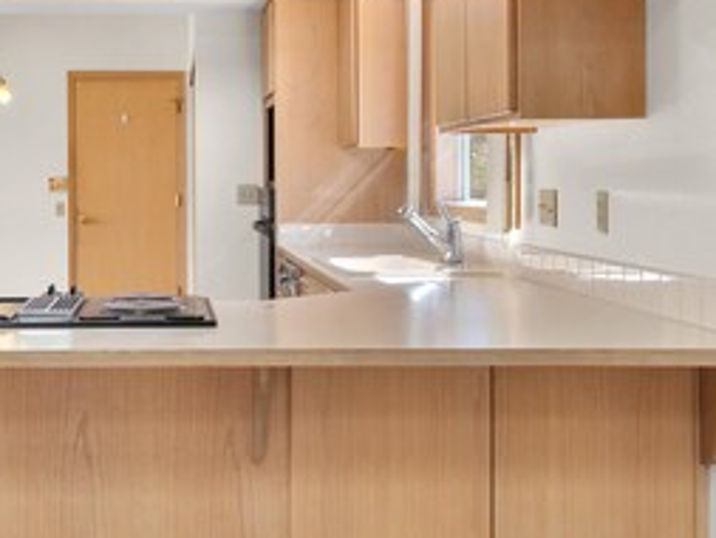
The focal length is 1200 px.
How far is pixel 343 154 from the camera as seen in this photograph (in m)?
5.75

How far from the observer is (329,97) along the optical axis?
18.9 feet

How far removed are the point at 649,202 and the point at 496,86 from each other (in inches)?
17.9

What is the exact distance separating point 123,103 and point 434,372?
5.58m

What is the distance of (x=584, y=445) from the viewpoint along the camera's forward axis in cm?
265

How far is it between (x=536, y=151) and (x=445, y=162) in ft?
4.70

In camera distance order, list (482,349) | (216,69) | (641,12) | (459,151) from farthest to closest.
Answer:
(216,69) > (459,151) > (641,12) > (482,349)

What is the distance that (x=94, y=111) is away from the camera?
772cm

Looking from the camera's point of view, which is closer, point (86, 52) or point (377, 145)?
point (377, 145)

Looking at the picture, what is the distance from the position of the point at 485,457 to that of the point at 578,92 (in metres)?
0.89

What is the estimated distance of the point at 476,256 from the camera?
4.40m

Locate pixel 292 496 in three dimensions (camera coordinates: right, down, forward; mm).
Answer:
(-140, 477, 2553)

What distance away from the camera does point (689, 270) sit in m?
2.71

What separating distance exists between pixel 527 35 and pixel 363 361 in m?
1.00

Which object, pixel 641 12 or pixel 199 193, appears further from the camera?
pixel 199 193

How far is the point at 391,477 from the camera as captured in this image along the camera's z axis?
8.47 ft

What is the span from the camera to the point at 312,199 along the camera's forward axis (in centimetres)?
574

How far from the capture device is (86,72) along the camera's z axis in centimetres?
767

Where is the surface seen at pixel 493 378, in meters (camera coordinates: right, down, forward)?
(0.28, 0.23, 2.60)

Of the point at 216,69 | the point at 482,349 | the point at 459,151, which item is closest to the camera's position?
the point at 482,349

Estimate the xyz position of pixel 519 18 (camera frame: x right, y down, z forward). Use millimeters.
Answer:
(365, -579, 2842)

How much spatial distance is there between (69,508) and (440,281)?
1620mm

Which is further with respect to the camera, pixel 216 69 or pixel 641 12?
pixel 216 69
